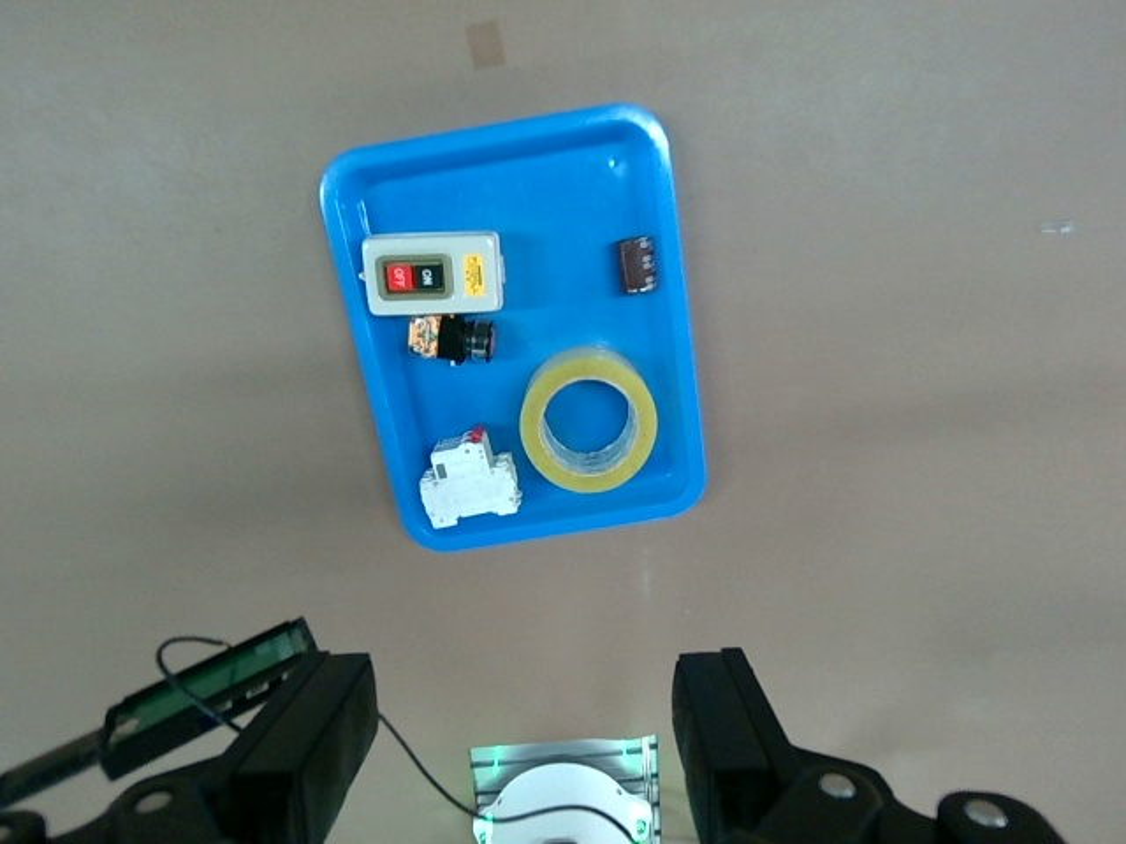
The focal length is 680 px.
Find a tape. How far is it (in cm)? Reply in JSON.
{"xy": [600, 470], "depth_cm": 56.8}
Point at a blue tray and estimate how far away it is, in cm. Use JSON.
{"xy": [572, 183], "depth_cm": 53.5}
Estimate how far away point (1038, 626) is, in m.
0.673
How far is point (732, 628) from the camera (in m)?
0.666
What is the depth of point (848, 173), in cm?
53.8
